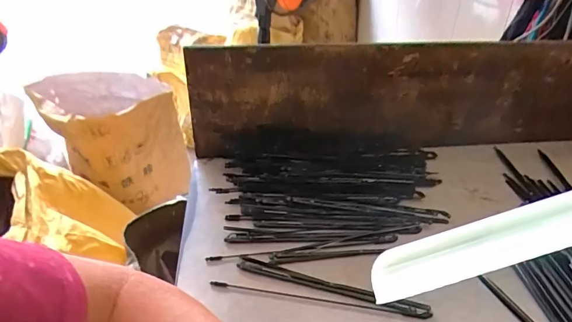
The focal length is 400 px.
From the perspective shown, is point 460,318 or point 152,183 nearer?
point 460,318

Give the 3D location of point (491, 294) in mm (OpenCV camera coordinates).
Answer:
(192, 124, 372)

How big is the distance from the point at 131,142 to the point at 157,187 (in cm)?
16.9

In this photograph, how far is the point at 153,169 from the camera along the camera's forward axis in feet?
3.652

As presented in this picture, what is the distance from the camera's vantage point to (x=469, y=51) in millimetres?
495

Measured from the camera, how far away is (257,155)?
1.738ft

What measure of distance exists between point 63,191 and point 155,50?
4.051 feet

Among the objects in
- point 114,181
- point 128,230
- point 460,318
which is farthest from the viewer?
point 114,181

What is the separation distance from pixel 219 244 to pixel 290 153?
15.8cm

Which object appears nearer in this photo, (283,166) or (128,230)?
(283,166)

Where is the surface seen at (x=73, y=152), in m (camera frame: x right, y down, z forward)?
(-0.536, -0.021, 1.005)

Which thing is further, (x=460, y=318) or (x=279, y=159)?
(x=279, y=159)

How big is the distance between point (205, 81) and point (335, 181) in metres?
0.207

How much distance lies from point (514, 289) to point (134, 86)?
0.998 metres

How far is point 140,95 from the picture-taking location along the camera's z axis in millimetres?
1100

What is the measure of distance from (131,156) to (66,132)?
16.0 cm

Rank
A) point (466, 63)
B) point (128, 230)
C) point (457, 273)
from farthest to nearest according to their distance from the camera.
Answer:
1. point (128, 230)
2. point (466, 63)
3. point (457, 273)

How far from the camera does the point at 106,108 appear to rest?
1.147 metres

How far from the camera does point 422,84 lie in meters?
0.528

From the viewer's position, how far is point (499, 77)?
0.524m

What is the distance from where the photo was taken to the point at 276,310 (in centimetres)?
36.4

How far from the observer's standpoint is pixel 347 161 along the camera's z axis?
0.508m

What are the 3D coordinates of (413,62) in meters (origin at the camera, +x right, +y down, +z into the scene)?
(0.161, -0.125, 0.503)
